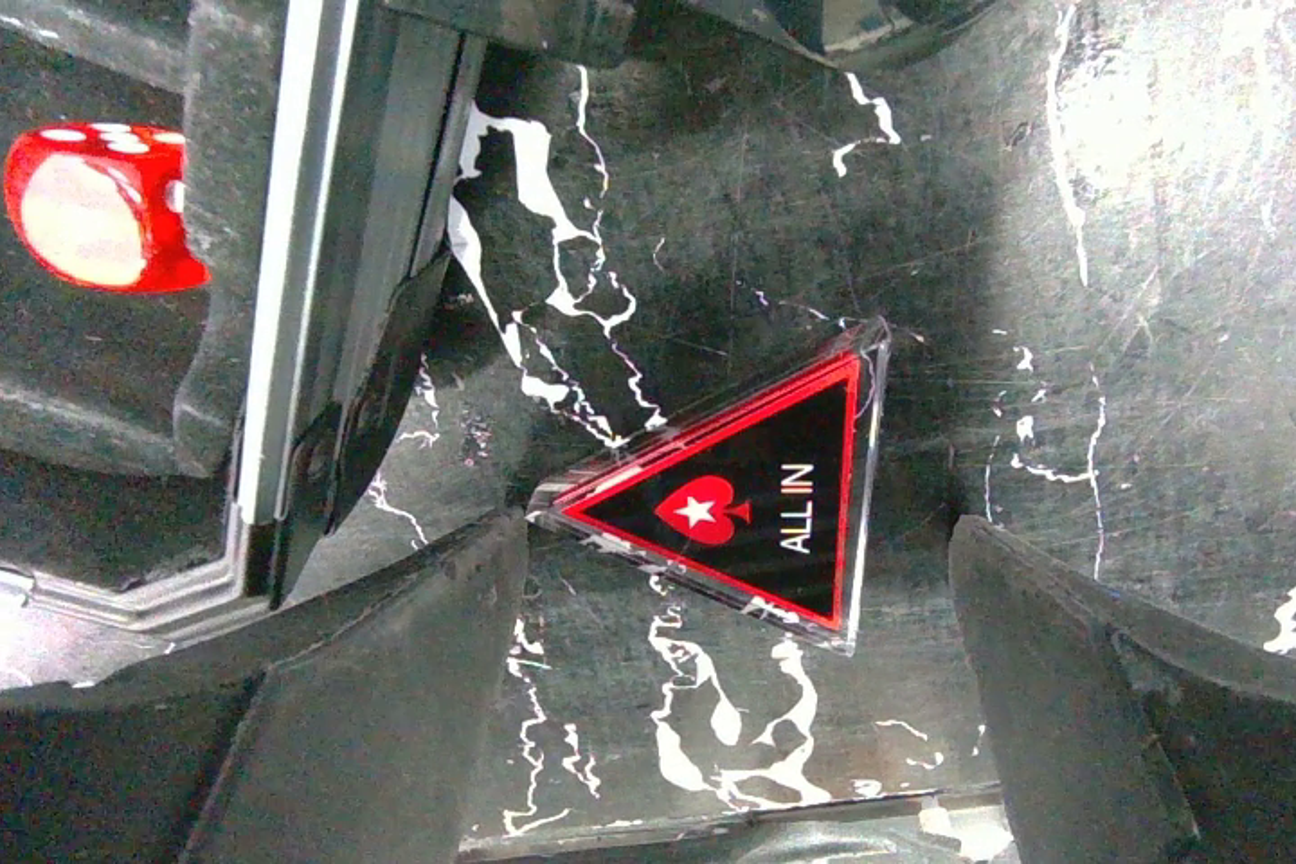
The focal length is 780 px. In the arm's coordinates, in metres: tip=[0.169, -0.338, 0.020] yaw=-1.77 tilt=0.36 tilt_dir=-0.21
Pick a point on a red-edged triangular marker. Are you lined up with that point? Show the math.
Red-edged triangular marker: pixel (762, 504)
Where the gripper would land: (733, 531)
Error right in the image ≈ 0.005 m
Error up in the image ≈ 0.009 m
Image right, in the arm's axes = (cos(yaw), sin(yaw)) = (cos(-1.77), sin(-1.77)) = (-0.198, -0.980)
Image up, in the arm's axes = (-sin(yaw), cos(yaw)) = (0.980, -0.198)
Move = error right × image right + error up × image up = 0.005 × (-0.198, -0.980) + 0.009 × (0.980, -0.198) = (0.008, -0.007) m
Goal = tip + move = (0.169, -0.338) + (0.008, -0.007) = (0.177, -0.345) m
Length of the move = √(0.008² + (-0.007)²) = 0.011 m
Lined up (within 0.02 m)? 0.011 < 0.02, so yes
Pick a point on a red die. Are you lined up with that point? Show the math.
Red die: pixel (96, 207)
Where the gripper would land: (733, 531)
Error right in the image ≈ -0.077 m
Error up in the image ≈ 0.067 m
Image right, in the arm's axes = (cos(yaw), sin(yaw)) = (cos(-1.77), sin(-1.77)) = (-0.198, -0.980)
Image up, in the arm's axes = (-sin(yaw), cos(yaw)) = (0.980, -0.198)
Move = error right × image right + error up × image up = -0.077 × (-0.198, -0.980) + 0.067 × (0.980, -0.198) = (0.081, 0.062) m
Goal = tip + move = (0.169, -0.338) + (0.081, 0.062) = (0.250, -0.276) m
Length of the move = √(0.081² + 0.062²) = 0.102 m
Lined up (within 0.02 m)? 0.102 ≥ 0.02, so no
